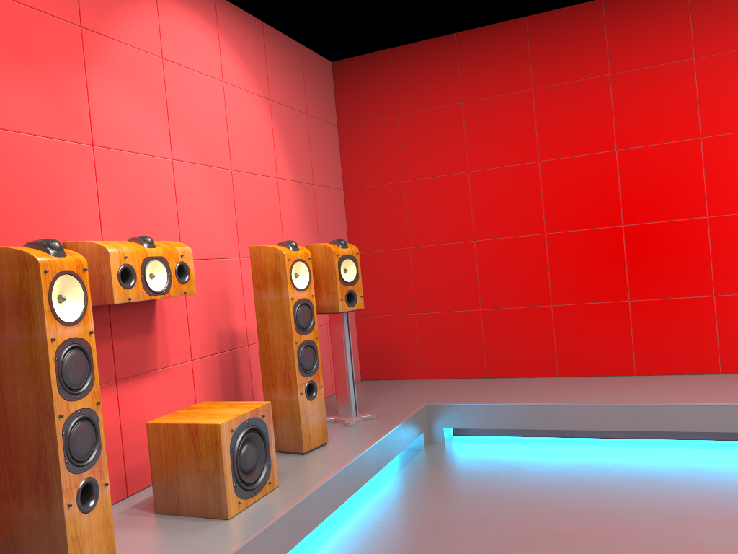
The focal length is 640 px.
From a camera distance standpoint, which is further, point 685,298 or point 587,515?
point 685,298

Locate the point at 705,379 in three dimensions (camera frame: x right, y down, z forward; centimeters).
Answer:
(208, 63, 396)

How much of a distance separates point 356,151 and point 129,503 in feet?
10.2

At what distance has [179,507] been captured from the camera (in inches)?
96.3

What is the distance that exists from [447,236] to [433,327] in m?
0.68

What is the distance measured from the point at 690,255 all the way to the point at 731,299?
1.18ft

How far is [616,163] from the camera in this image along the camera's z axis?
13.9 ft

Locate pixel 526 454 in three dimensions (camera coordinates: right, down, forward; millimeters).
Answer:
(886, 1000, 3596)

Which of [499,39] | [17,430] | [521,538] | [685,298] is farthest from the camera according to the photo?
[499,39]

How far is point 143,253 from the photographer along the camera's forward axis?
102 inches

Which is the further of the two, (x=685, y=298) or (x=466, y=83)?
(x=466, y=83)

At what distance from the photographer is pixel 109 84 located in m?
2.82

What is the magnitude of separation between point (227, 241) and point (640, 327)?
2.72 meters

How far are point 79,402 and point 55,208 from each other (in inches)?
38.4

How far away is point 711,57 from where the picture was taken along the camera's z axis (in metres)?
3.98

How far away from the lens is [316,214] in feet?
14.9

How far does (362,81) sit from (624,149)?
6.49 ft

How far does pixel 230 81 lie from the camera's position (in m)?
3.69

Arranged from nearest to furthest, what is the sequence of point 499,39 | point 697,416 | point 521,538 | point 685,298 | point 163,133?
point 521,538 < point 163,133 < point 697,416 < point 685,298 < point 499,39

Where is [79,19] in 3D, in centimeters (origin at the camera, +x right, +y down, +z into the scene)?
(-122, -108, 269)

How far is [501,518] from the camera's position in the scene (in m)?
2.76

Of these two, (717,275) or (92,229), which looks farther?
(717,275)

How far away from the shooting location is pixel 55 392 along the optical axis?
1.77 metres
